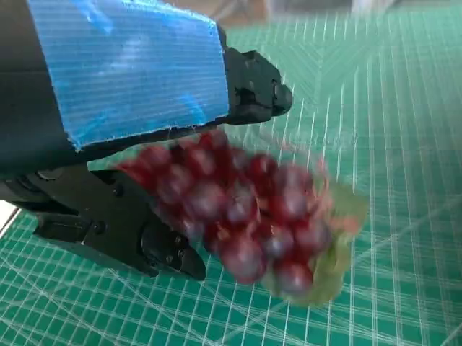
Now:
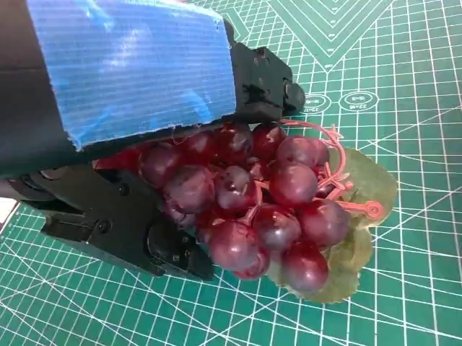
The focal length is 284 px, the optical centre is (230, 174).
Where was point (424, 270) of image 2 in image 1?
[390, 286]
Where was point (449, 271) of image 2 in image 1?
[409, 287]
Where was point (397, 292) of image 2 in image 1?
[368, 305]
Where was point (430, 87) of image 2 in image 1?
[397, 127]
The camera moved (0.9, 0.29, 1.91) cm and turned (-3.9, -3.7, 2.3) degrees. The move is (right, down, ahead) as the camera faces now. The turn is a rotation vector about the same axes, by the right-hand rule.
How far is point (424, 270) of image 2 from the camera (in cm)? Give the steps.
Same point in image 1: (390, 286)
Lens distortion: small
Corrected for the turn = (390, 286) rotated by (3.9, 3.7, -2.3) degrees = (415, 261)
Disparity in x = 415 - 424 = -9 px, too small to triangulate
Estimated depth ≈ 10.7 cm
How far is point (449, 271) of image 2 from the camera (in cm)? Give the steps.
Same point in image 1: (409, 287)
Lens distortion: small
Corrected for the turn = (409, 287) rotated by (3.9, 3.7, -2.3) degrees = (435, 262)
Disparity in x = 435 - 449 = -14 px
Pixels from centre = 435 - 230 = 205 px
Depth = (focal length · move right - pixels from centre · move ahead) / disparity = (284 · 0.9 - 205 · 1.91) / (-14) = (255.6 - 391.55) / (-14) = -135.95 / (-14) = 9.7 cm
